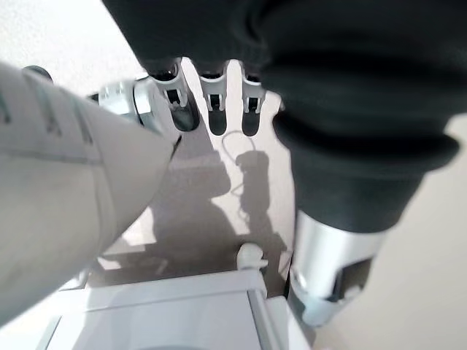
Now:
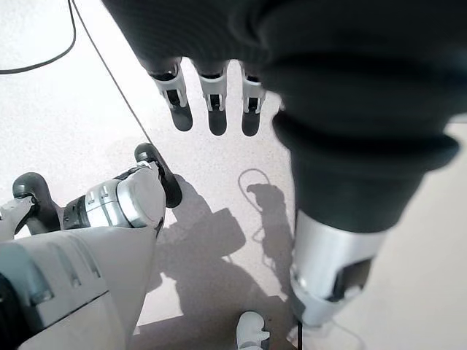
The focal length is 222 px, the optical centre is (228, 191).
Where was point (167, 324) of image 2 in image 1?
[171, 245]
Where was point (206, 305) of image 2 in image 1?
[210, 233]
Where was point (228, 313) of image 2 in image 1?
[229, 241]
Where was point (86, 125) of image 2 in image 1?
[99, 13]
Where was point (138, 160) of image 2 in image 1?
hidden
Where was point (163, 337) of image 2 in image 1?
[165, 256]
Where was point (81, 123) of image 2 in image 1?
[93, 10]
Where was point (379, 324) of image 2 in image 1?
[380, 254]
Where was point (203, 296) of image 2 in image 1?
[207, 224]
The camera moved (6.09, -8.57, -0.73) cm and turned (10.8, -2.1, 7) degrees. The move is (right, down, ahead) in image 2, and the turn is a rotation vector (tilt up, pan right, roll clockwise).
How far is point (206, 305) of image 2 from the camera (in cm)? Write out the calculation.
Match in image 1: (210, 233)
Lens distortion: small
Without the rotation = (210, 233) rotated by (-10.8, 2.1, -7) degrees = (226, 280)
Disparity in y = 280 - 305 = -25 px
Pixels from centre = 280 - 191 = 89 px
Depth = (focal length · move down - pixels from centre · move ahead) / disparity = (222 · (-8.57) - 89 · (-0.73)) / (-25) = (-1902.54 - (-64.97)) / (-25) = -1837.57 / (-25) = 73.5 cm
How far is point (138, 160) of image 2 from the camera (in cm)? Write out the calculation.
Match in image 1: hidden, so can't triangulate
Estimated depth ≈ 59.6 cm
